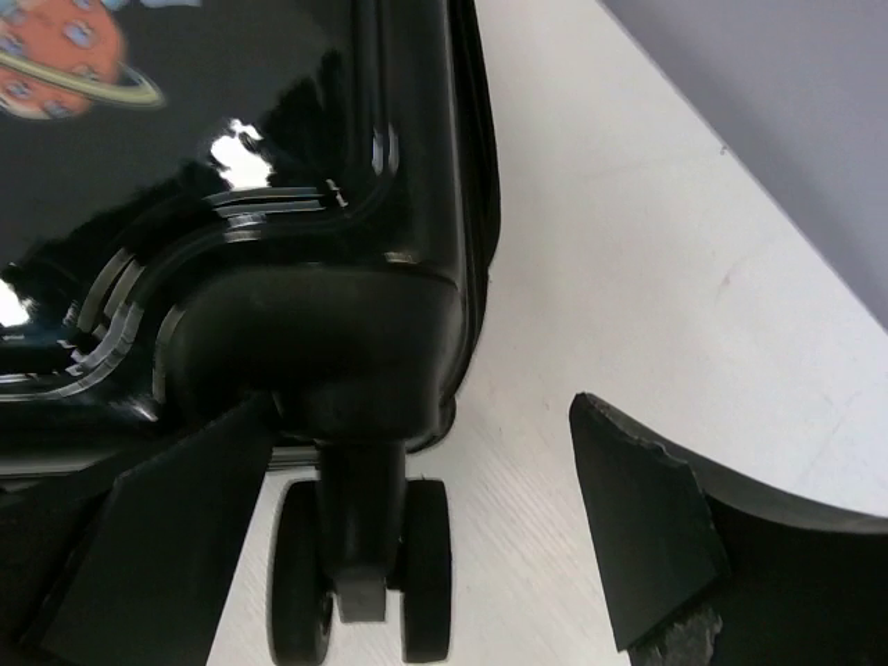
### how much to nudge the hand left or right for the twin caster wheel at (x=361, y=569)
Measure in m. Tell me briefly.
Maybe 0.014 m left.

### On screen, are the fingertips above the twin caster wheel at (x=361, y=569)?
Yes.

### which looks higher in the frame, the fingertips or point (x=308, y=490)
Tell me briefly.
The fingertips are higher in the frame.

